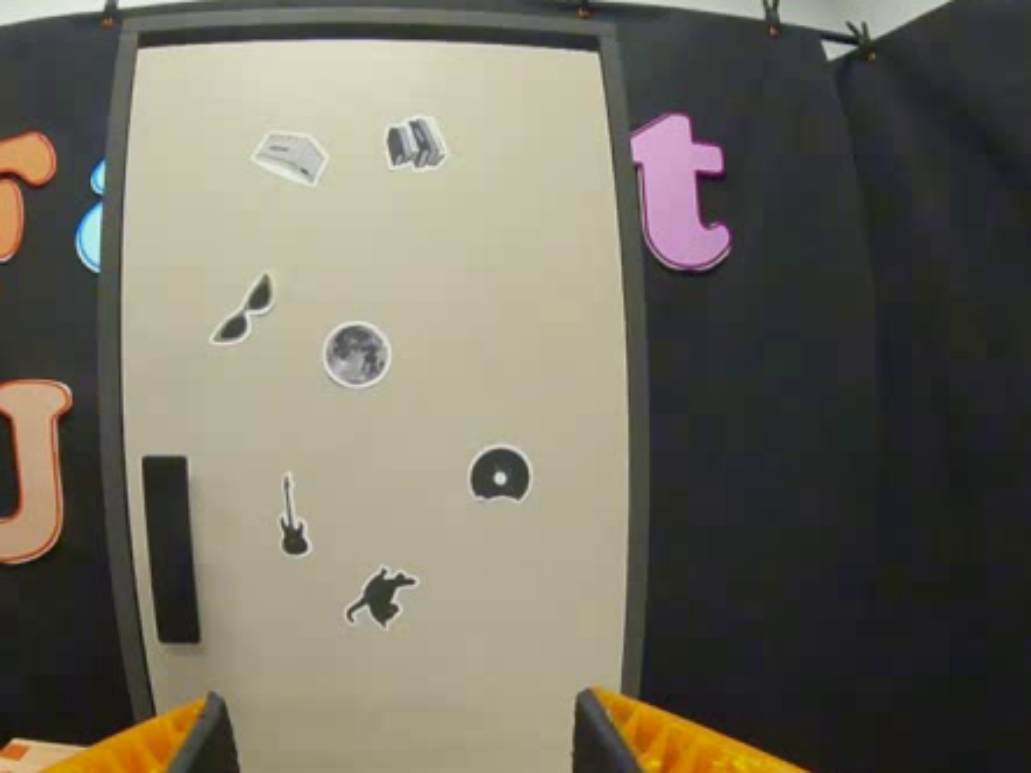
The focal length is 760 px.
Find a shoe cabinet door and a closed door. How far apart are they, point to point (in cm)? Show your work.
Shoe cabinet door: pixel (392, 217), depth ≈ 53.2 cm
Closed door: pixel (382, 452), depth ≈ 52.5 cm
Gap in the image plane ≈ 19.1 cm
Depth gap = 53.2 - 52.5 = 0.7 cm
Distance = sqrt(gap in the image plane^2 + depth gap^2) = sqrt(19.1^2 + 0.7^2) = 19.1 cm
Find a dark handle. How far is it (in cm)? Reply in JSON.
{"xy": [173, 550], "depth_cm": 48.8}
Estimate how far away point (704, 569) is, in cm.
114.9
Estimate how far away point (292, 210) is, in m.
0.522
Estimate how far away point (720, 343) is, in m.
1.169
